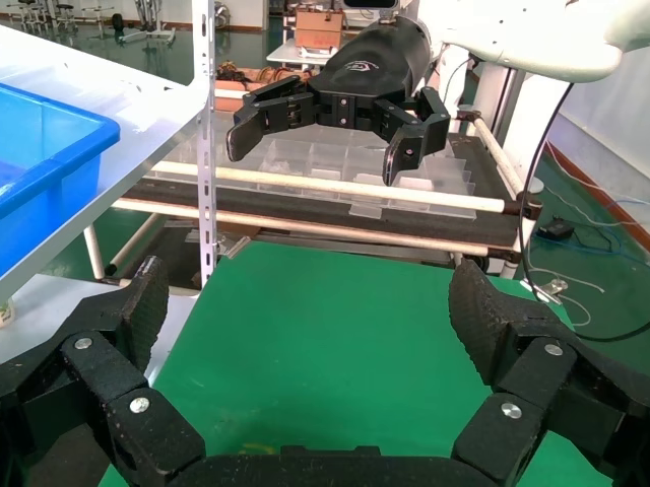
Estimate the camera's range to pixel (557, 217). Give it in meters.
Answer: 2.786
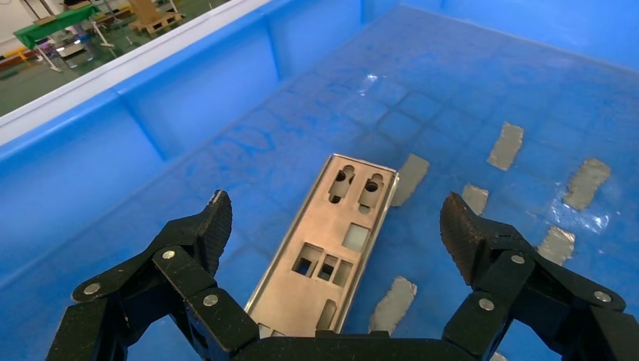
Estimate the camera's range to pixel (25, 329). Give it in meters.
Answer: 0.194
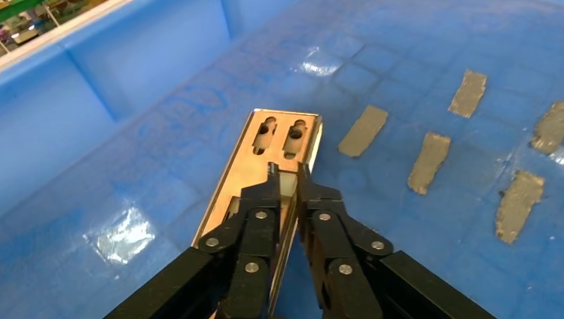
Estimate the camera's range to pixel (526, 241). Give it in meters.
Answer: 0.163
